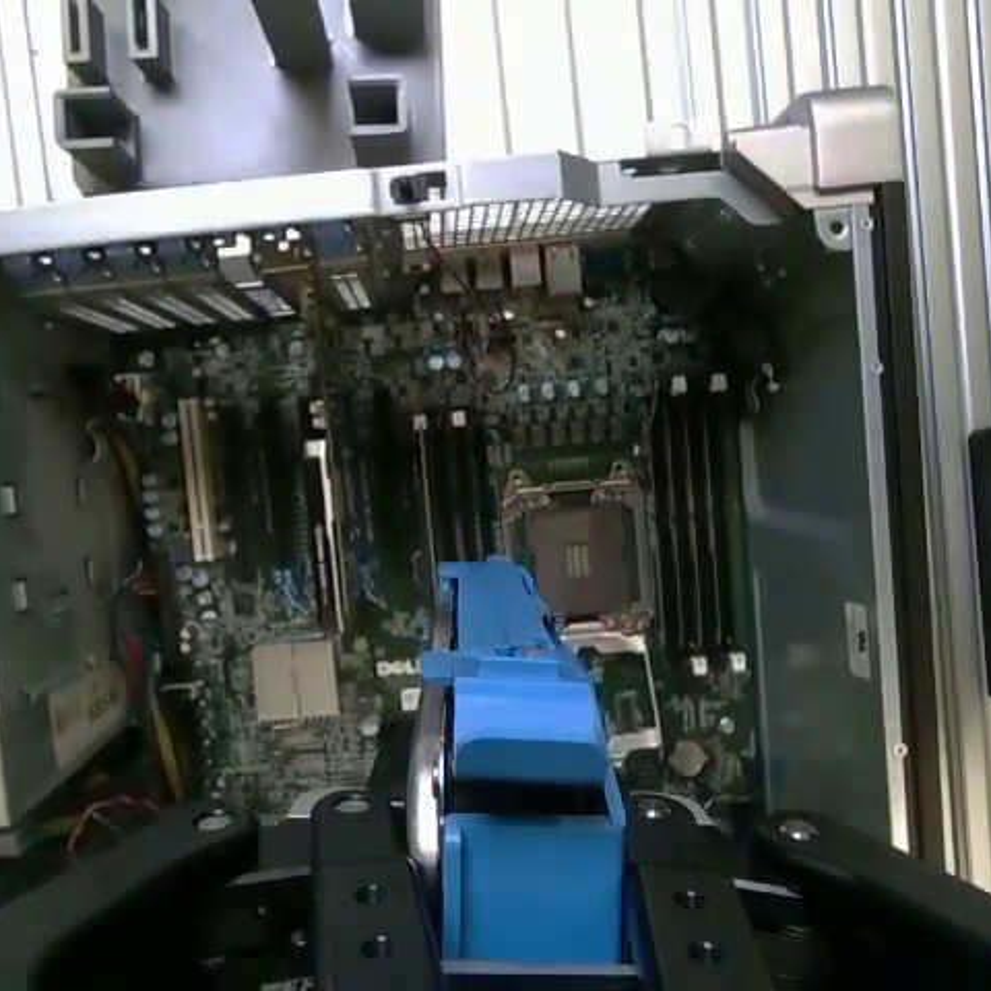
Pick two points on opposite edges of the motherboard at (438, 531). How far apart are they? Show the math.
Actual size ~ 32.0 cm
Edge pixels: (148, 536), (740, 526)
Size in pixels = sqrt((740 - 148)**2 + (536 - 526)**2) = 592 px
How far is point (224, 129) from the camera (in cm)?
43.8
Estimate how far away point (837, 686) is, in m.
0.350
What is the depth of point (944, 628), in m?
0.466
